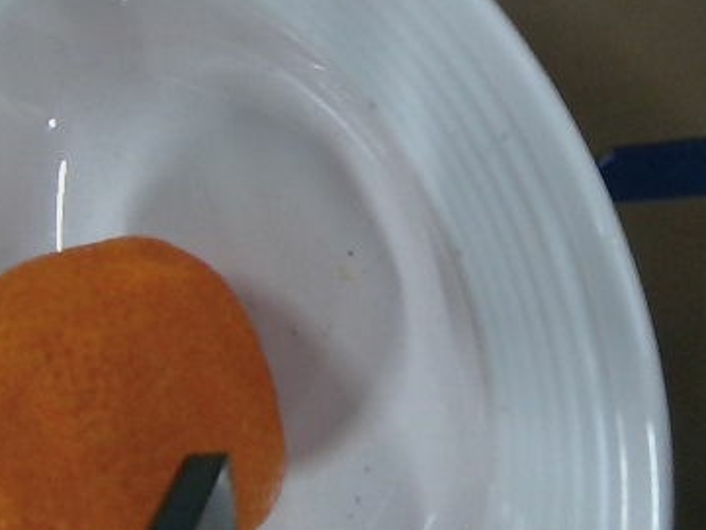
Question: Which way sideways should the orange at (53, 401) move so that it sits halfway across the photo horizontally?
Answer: right

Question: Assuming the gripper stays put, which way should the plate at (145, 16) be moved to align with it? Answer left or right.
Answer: right

